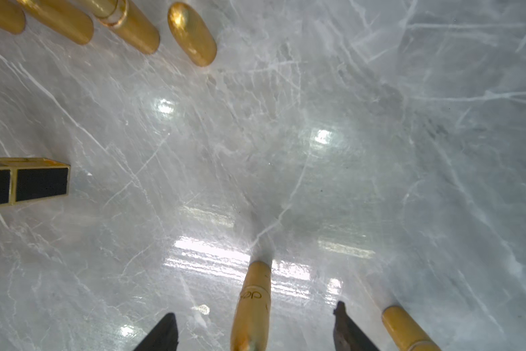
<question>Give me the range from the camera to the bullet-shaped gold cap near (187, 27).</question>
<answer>Somewhere near 4.6 inches.</answer>
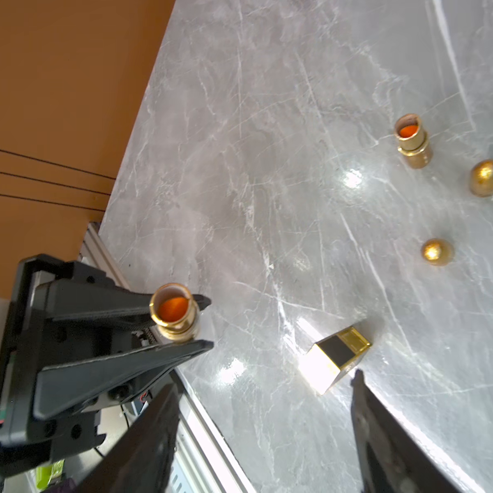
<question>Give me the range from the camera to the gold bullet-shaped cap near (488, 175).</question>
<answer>Somewhere near 6.6 inches.</answer>
